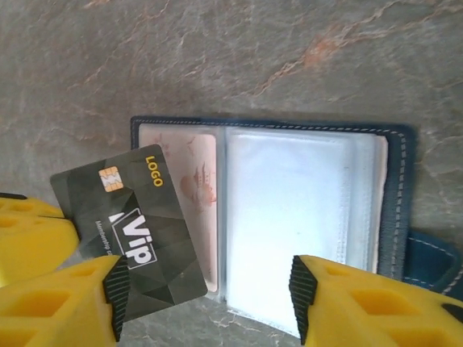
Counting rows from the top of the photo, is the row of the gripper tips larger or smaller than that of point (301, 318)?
Smaller.
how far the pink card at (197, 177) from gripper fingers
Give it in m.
0.079 meters.
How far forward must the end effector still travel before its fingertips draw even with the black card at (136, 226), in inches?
2.1 inches.
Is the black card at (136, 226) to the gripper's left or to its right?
Left.
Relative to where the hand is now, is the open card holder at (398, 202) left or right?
Right.
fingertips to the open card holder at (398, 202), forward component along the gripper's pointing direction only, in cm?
2.8 centimeters.
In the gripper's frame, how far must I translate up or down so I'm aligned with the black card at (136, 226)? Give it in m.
Down 0.029 meters.
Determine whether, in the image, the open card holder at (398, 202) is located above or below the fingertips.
Above.
